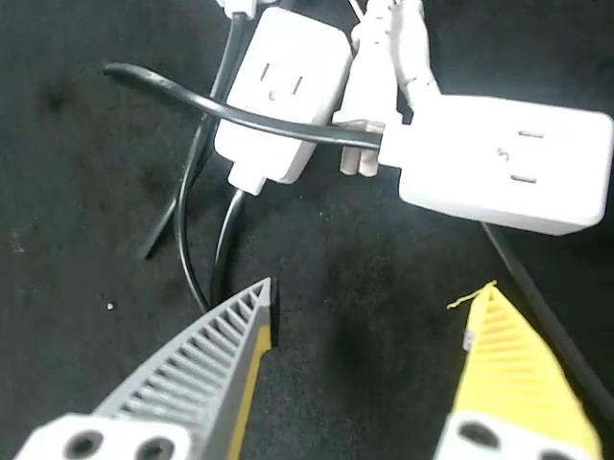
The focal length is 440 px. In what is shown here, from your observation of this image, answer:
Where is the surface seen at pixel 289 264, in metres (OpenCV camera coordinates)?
(-0.002, 0.014, 0.151)

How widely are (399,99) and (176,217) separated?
3.36 inches

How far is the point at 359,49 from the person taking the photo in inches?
5.51

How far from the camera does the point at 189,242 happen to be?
0.537 feet

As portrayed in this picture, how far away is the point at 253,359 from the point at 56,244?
0.399 ft

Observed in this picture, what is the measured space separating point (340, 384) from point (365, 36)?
0.111m

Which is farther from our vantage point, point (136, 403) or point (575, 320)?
point (575, 320)

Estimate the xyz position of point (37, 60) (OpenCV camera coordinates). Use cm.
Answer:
(-12.0, -7.6, 20.3)

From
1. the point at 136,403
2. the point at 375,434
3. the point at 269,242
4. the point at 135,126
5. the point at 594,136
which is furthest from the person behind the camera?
the point at 135,126

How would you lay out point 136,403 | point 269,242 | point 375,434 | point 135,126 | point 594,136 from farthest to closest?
point 135,126, point 269,242, point 375,434, point 594,136, point 136,403

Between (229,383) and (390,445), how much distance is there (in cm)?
6.9

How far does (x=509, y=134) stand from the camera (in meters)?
0.117

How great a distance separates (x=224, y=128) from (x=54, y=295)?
10.2 cm

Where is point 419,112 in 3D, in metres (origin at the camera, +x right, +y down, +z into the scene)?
(0.035, -0.032, 0.125)

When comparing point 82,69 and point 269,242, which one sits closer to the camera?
point 269,242

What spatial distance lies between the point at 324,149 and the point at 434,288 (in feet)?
0.195

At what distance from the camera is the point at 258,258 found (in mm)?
155

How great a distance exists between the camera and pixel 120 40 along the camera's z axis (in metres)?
0.190

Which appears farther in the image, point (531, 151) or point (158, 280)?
point (158, 280)

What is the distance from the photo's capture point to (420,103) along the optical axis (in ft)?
0.457

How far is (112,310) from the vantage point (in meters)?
0.170

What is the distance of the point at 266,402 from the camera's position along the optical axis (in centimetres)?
14.6

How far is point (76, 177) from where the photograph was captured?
0.185 m
